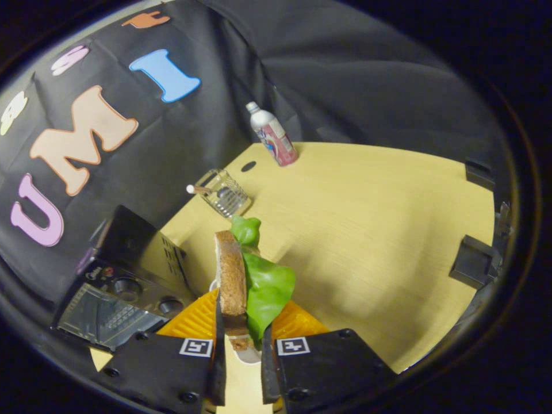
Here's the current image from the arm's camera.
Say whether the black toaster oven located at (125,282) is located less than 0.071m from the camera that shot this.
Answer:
No.
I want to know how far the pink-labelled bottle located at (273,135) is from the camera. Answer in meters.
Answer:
0.391m.
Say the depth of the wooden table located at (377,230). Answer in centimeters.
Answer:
24.6cm.
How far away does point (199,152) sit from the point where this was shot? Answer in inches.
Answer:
24.6in.
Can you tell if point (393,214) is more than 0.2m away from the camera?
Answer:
Yes.
